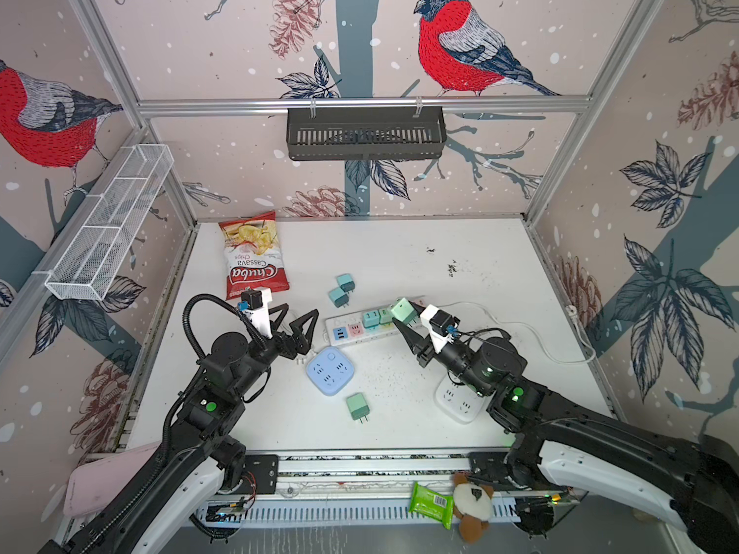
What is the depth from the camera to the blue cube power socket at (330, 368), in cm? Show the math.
Real span: about 10.3 cm
Edges: (315, 384), (345, 353)
Span in the image = sqrt((345 - 315)^2 + (384 - 353)^2) = 43 px
Focal length: about 360 px
Depth = focal length * real span / span in the image = 360 * 10.3 / 43 = 86.2 cm
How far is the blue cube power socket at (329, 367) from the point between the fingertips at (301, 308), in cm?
21.9
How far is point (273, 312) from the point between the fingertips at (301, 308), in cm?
5.9
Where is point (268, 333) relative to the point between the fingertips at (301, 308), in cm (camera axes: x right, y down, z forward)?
-5.0, 3.0, -8.8
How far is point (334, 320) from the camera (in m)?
0.953
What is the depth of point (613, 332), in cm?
88.7
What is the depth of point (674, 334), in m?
0.712
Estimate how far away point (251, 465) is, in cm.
75.4
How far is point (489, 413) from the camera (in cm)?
59.9
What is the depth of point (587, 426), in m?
0.515
